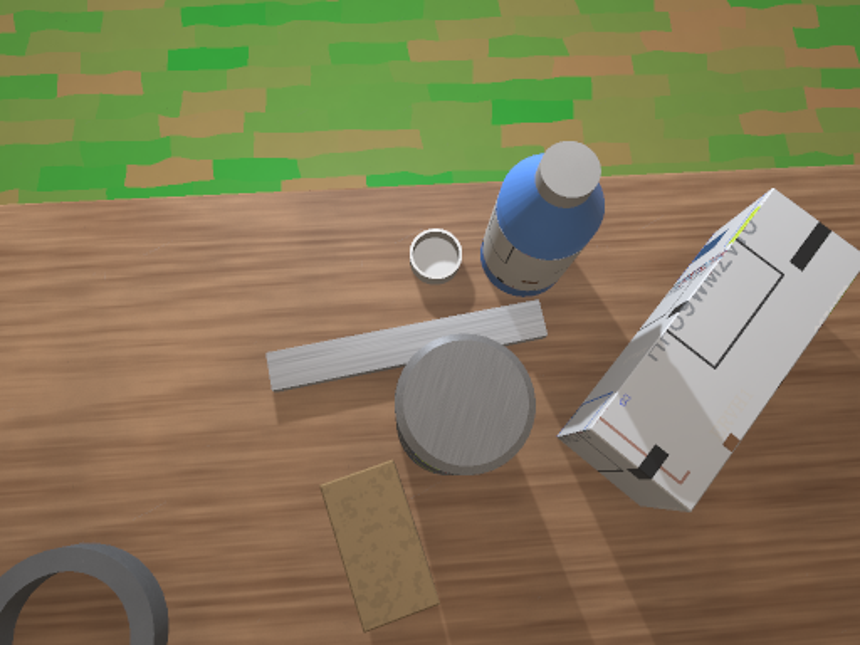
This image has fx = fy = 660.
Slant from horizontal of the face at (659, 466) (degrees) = 0
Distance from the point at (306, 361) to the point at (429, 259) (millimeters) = 106
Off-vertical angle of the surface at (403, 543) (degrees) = 90
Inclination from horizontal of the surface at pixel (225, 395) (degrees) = 0
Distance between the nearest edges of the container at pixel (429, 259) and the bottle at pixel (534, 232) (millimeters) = 14
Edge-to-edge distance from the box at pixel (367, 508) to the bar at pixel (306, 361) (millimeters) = 60
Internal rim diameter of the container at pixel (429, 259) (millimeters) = 31
